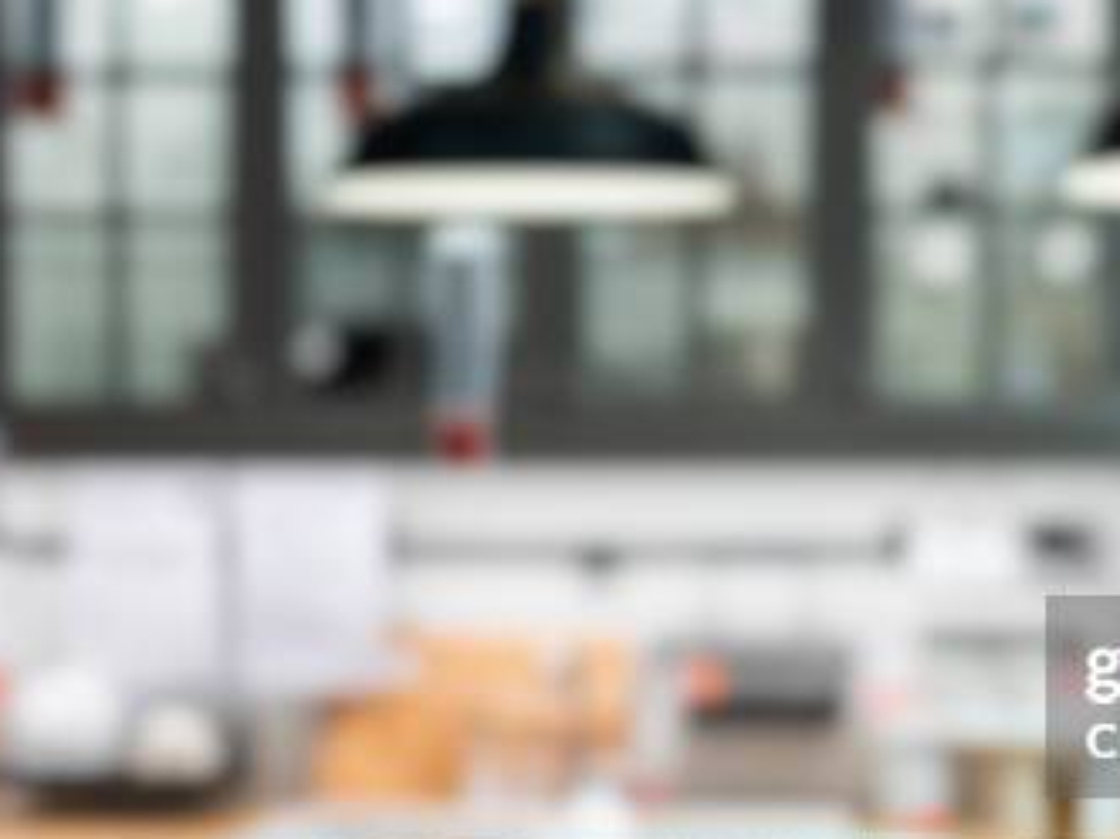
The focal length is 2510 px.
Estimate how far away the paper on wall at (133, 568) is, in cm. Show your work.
Endpoints: (142, 471), (142, 690)
True size ≈ 36.7 cm
Apparent size = 690 - 471 = 219 px
Distance = focal length × true size / apparent size = 2510 × 36.7 / 219 = 420.6 cm
